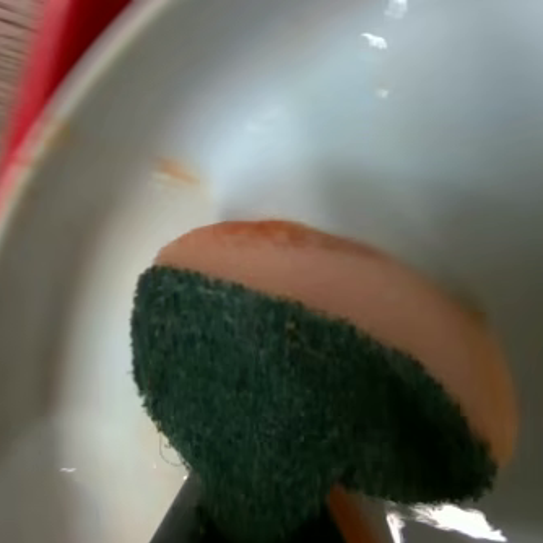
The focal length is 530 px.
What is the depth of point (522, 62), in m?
0.07
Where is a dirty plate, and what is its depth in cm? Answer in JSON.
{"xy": [521, 139], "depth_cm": 7.8}
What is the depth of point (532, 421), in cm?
9.3
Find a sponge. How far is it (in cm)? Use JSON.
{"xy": [322, 374], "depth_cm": 6.6}
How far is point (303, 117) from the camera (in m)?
0.08
